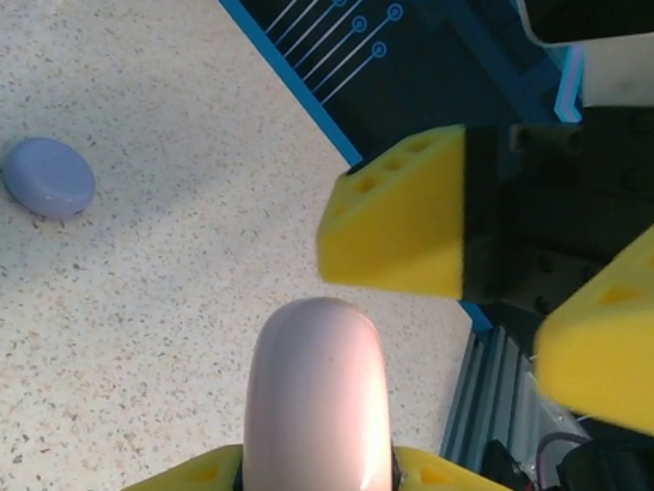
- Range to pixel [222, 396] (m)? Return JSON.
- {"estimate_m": 0.327}
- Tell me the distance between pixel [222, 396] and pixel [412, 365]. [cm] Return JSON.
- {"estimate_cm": 23.0}
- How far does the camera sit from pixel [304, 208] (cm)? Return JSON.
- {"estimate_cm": 51.7}
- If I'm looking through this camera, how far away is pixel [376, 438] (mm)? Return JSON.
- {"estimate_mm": 68}
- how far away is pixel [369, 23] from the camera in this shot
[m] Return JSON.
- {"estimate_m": 0.645}
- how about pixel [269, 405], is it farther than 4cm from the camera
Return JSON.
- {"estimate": true}
